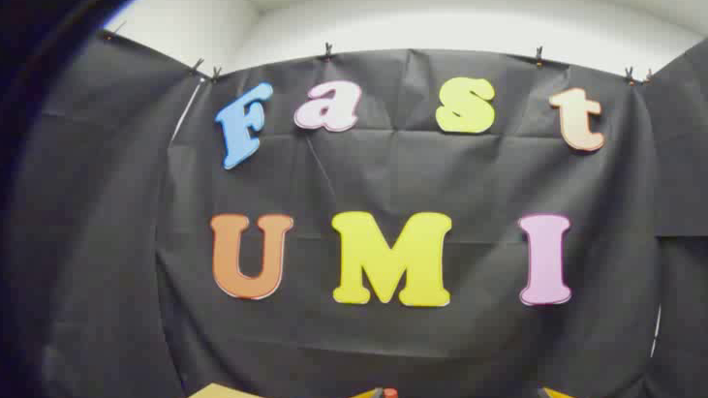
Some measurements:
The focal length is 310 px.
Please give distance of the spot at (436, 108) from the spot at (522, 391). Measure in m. 1.107 metres
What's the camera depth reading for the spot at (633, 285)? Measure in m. 0.613 metres
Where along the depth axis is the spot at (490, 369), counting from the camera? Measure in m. 0.735 metres
